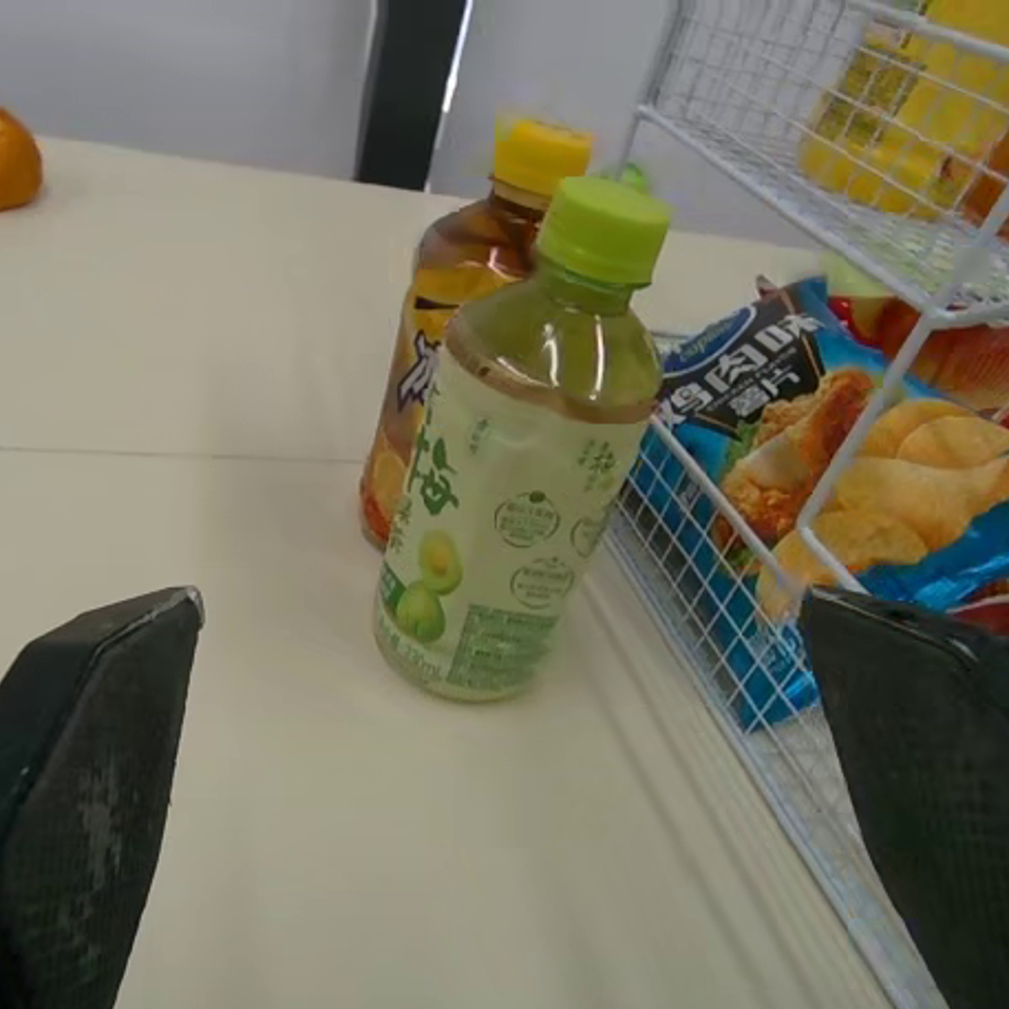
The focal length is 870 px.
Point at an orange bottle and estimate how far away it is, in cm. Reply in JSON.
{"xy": [475, 248], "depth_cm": 26.8}
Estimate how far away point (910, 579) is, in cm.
28.4
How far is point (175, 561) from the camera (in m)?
0.303
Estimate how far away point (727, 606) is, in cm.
31.6
